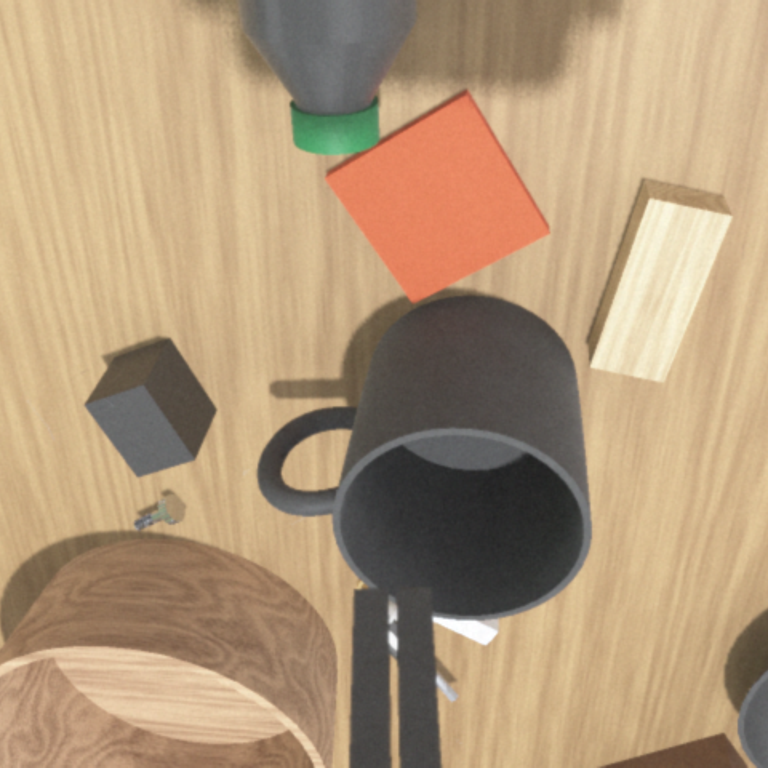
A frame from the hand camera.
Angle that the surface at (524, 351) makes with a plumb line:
1°
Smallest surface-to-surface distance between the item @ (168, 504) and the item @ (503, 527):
3.6 inches
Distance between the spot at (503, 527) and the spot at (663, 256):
5.1 inches
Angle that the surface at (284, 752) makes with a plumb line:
6°
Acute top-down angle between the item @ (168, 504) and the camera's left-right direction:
33°
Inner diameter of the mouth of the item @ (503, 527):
3.4 inches
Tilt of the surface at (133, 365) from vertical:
0°
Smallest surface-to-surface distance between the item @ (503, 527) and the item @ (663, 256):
0.3 inches
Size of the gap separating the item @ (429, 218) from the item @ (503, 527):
0.2 inches
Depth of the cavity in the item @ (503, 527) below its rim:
3.4 inches
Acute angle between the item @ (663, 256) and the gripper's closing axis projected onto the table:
79°
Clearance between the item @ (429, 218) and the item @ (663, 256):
1.2 inches
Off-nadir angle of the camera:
35°
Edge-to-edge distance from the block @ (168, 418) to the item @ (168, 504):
1.5 inches
